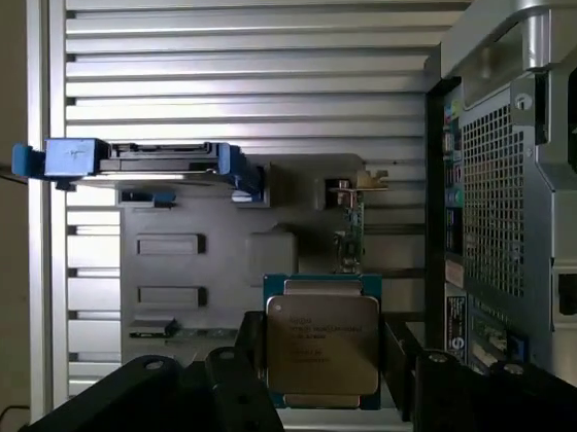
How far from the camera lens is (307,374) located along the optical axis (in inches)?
5.32

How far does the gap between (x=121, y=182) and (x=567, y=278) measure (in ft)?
0.782

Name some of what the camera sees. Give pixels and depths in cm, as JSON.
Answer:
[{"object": "cpu", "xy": [323, 343], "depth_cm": 13.5}]

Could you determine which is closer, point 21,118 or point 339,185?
point 339,185

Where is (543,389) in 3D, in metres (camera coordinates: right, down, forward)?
(0.056, 0.038, 0.088)

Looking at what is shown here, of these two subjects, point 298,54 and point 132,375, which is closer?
point 132,375

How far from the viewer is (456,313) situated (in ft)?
1.127

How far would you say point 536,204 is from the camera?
20.3cm

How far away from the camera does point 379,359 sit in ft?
0.446

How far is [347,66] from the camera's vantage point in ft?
1.181

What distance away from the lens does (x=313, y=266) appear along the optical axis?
357 millimetres

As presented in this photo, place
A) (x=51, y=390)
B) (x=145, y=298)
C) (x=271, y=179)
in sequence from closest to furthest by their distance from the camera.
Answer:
(x=271, y=179) → (x=145, y=298) → (x=51, y=390)

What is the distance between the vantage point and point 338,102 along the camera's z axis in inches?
14.24

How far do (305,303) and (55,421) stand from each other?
0.259ft

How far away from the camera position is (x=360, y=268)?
11.16 inches

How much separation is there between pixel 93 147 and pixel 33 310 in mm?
249

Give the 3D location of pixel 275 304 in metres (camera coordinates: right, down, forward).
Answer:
(-0.004, 0.030, 0.137)

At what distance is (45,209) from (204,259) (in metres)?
0.161
